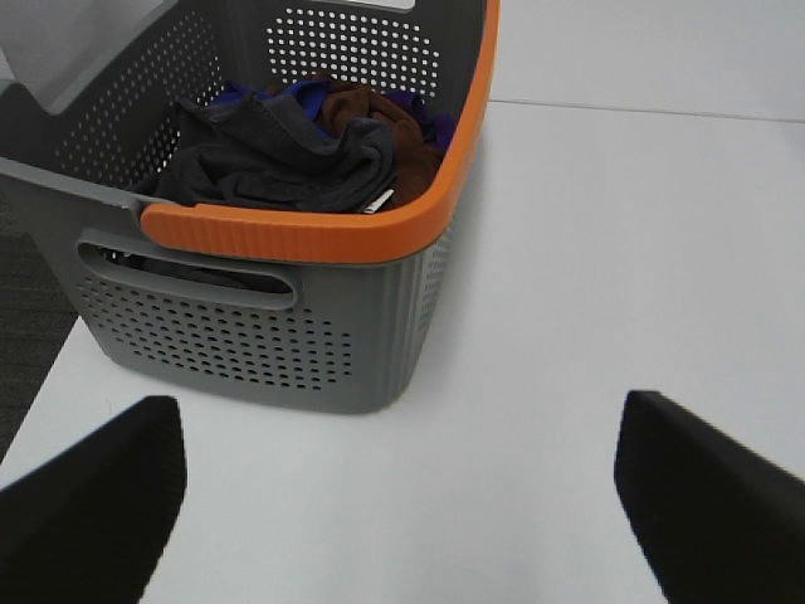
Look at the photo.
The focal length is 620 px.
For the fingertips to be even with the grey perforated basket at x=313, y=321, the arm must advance 214 mm.
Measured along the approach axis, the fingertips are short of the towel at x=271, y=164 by 356 mm.
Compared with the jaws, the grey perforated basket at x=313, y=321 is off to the left.
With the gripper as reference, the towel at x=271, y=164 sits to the left.
